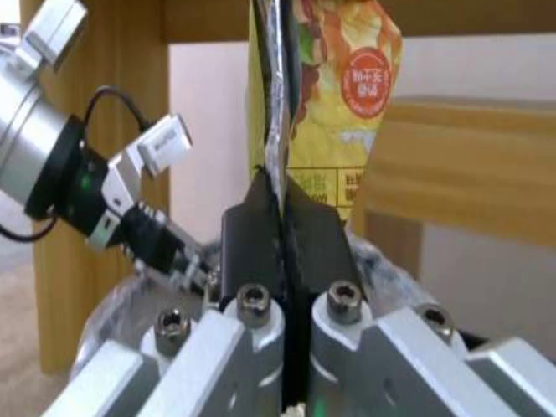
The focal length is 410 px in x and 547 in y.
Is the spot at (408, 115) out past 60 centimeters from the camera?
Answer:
no
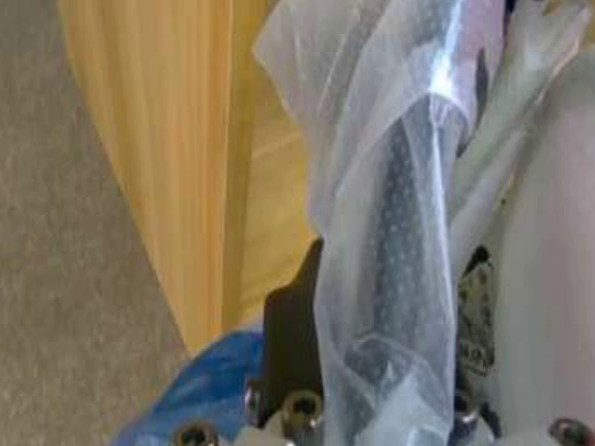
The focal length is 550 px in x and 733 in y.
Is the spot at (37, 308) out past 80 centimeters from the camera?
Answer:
no
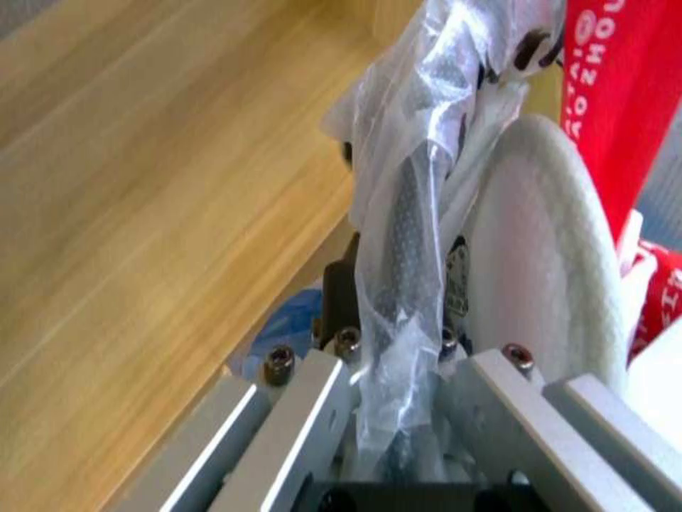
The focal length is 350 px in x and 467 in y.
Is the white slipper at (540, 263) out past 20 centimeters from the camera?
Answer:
no
